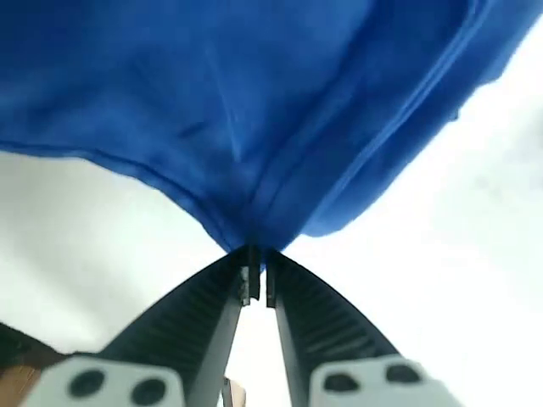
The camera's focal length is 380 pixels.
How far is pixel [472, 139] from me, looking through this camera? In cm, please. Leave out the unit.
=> 12.7
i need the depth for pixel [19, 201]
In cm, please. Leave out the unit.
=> 17.5
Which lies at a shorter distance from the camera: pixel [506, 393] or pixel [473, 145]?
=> pixel [473, 145]
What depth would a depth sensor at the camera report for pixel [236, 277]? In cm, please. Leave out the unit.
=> 11.5
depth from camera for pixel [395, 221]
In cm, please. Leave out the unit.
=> 15.2
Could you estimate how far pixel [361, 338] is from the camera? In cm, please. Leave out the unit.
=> 8.9
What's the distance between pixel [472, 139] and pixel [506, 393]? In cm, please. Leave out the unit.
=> 16.8
